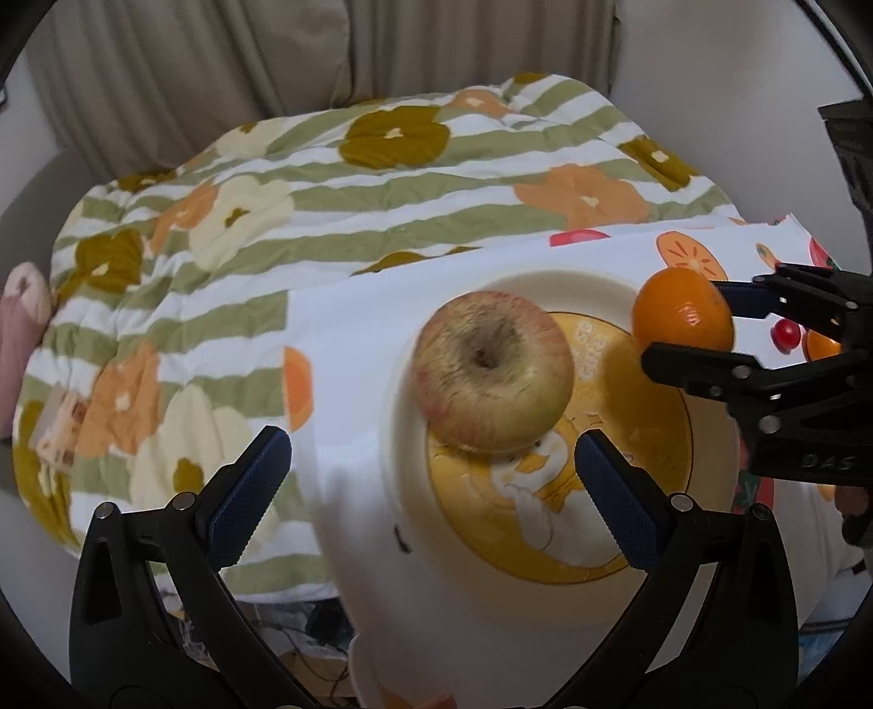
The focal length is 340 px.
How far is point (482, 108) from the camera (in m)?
0.79
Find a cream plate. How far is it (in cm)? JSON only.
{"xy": [556, 287], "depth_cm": 19.8}
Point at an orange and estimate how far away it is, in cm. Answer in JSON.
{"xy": [681, 307], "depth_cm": 11.6}
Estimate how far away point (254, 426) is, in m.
0.38
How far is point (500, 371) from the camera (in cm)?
12.5
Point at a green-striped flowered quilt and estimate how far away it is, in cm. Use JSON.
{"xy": [327, 180], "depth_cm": 62.3}
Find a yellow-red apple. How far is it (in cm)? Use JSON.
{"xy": [492, 372], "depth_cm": 12.5}
